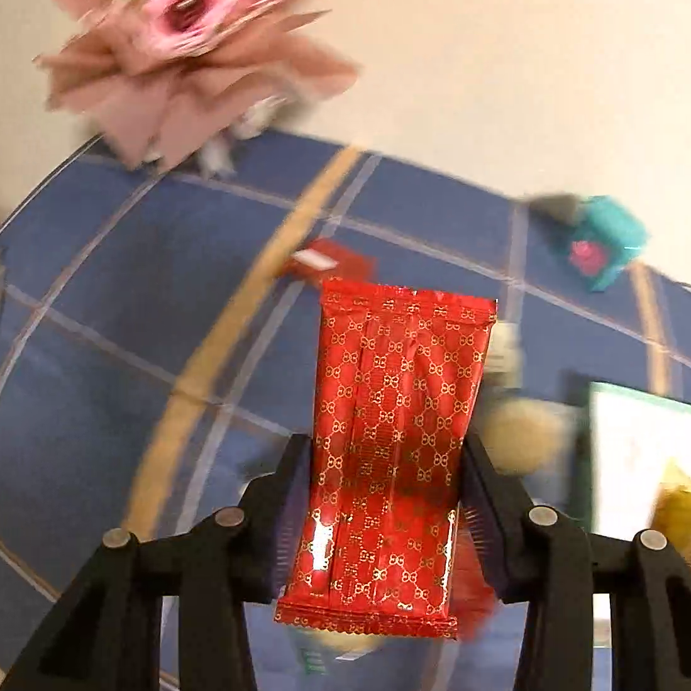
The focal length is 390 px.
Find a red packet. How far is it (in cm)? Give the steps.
Position in the image: (402, 354)
Endpoints: (313, 452), (457, 470)
Span in pixels = sqrt((457 - 313)^2 + (470 - 452)^2) = 145 px
Real span ≈ 4.1 cm
Distance from the camera = focal length * real span / span in pixels = 390 * 4.1 / 145 = 11.0 cm
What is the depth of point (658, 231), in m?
0.433
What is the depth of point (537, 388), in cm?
34.2
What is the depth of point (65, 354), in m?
0.267
